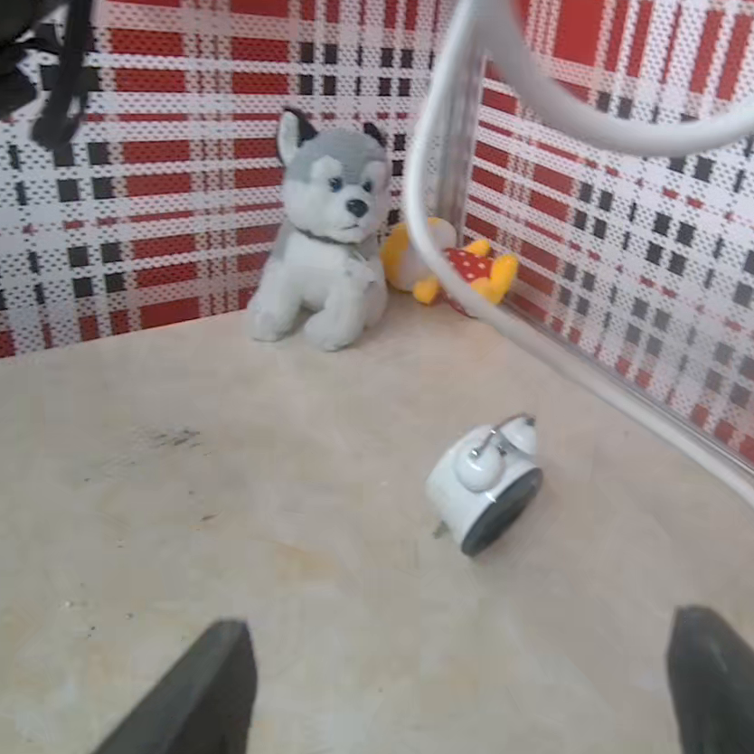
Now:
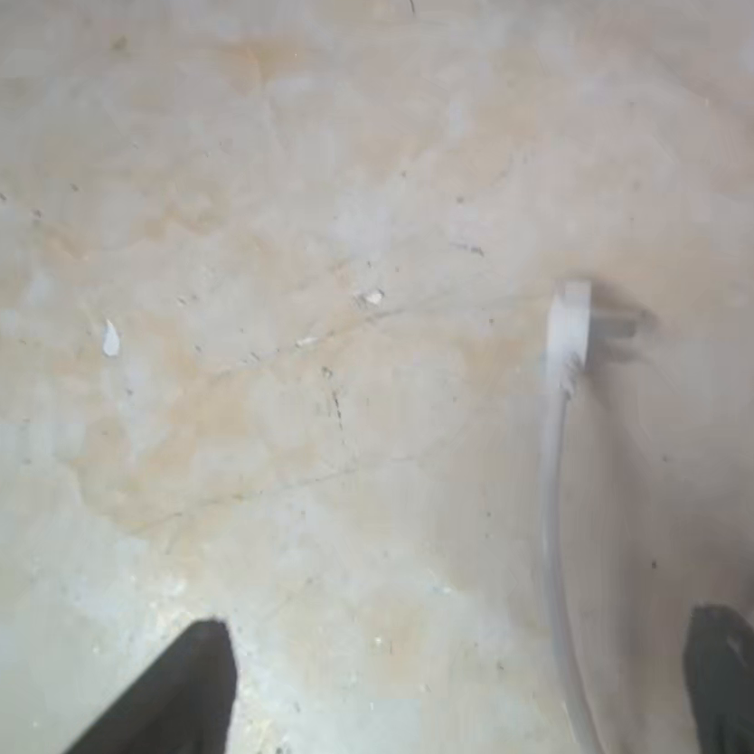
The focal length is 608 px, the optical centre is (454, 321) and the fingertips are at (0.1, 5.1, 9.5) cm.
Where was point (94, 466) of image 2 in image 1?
out of view
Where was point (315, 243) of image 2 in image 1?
[299, 729]
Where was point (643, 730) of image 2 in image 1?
out of view
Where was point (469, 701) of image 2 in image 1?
out of view
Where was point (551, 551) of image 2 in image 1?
out of view
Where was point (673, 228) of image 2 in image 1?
out of view
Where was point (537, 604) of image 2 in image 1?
out of view
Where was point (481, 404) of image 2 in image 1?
out of view
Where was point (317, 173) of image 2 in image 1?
[318, 667]
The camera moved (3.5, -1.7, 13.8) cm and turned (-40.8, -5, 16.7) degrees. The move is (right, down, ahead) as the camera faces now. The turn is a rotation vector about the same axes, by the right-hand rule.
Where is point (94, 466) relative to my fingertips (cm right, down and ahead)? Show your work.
Match in image 1: out of view, so can't triangulate
Depth by eye ≈ 25.0 cm
Right of the camera ≈ -14.9 cm
Down from the camera ≈ 5.6 cm
Offset = (right, down, depth) - fingertips = (-14.9, 5.6, 25.0) - (0.1, 5.1, 9.5) = (-15.0, 0.5, 15.5) cm
Is that point where the fingertips would close? no
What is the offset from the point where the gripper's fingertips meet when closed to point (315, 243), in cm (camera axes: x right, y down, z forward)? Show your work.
Match in image 1: (299, 729)
Lens distortion: small, but non-square pixels can throw off triangulation
Depth by eye ≈ 27.5 cm
Right of the camera ≈ -6.3 cm
Down from the camera ≈ -3.3 cm
Offset = (right, down, depth) - fingertips = (-6.3, -3.3, 27.5) - (0.1, 5.1, 9.5) = (-6.4, -8.4, 18.0) cm
Is that point where the fingertips would close? no
